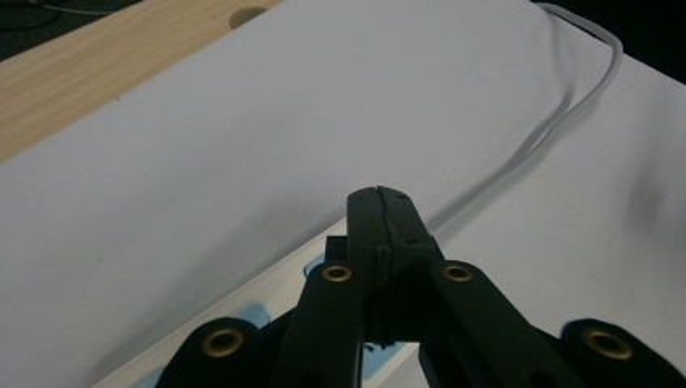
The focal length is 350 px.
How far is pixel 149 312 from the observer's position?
0.572 feet

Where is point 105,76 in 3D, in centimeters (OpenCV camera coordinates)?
(-18.1, -9.0, 26.5)

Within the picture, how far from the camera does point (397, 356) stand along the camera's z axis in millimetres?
158

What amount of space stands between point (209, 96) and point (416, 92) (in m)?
0.16

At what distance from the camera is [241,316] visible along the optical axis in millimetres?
152

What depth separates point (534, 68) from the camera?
0.33 metres

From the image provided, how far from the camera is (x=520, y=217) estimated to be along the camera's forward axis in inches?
9.63

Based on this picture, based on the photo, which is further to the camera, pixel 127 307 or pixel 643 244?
pixel 643 244

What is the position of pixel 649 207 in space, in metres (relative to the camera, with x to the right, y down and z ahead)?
(0.240, 0.011, 0.273)

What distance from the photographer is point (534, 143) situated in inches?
11.14

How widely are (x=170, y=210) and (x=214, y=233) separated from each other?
2.9 centimetres

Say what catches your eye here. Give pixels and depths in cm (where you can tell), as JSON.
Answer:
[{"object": "cable", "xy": [557, 122]}, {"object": "strip", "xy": [267, 301], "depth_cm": 15.8}]

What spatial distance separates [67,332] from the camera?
0.16 metres

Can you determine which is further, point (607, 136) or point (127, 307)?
point (607, 136)

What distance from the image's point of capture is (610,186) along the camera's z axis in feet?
0.91

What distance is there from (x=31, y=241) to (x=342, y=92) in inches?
8.27

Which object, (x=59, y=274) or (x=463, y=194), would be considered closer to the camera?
(x=59, y=274)

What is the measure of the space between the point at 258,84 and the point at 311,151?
6.9cm
